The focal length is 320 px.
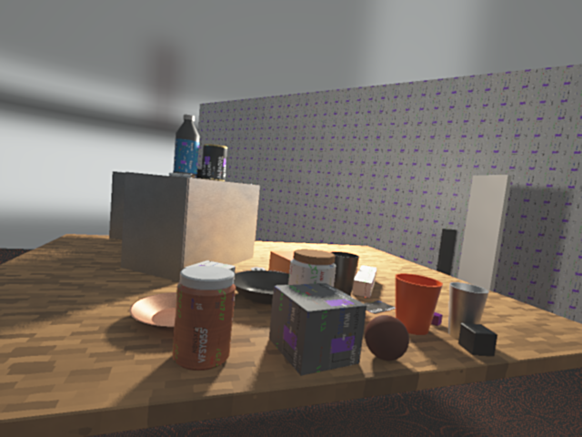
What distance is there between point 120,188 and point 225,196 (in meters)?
0.512

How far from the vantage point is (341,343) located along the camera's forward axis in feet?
1.479

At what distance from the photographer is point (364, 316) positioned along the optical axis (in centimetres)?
46.4

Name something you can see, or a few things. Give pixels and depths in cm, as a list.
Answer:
- box (365,281): 78.9 cm
- bowl (259,284): 76.8 cm
- bottle (186,147): 89.6 cm

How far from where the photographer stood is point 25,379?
0.365 m

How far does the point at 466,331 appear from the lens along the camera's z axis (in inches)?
21.75

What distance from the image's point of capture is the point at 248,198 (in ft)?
3.337

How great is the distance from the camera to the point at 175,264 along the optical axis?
0.767 metres

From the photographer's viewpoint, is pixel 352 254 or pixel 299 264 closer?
pixel 299 264

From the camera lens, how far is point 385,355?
46.7 centimetres

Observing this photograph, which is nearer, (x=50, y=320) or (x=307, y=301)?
(x=307, y=301)

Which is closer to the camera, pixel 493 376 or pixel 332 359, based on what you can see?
pixel 332 359

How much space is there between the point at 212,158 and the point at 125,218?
298 millimetres

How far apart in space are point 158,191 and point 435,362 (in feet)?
2.232

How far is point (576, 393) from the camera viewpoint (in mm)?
2062

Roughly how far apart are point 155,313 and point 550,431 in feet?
7.153

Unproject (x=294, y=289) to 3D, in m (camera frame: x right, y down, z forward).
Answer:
(0.005, 0.113, 0.502)

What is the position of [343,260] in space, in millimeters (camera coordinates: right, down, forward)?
(120, 97, 727)
